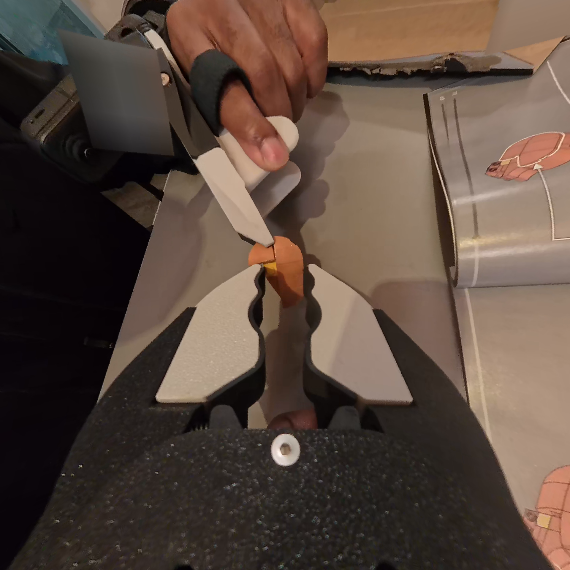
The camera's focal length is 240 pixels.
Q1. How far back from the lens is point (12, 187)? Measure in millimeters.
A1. 218mm

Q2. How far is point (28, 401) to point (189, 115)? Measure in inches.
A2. 10.6in

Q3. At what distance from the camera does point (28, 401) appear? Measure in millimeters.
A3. 206mm

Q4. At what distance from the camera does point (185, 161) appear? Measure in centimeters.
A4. 31.0cm

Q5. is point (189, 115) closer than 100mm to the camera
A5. no

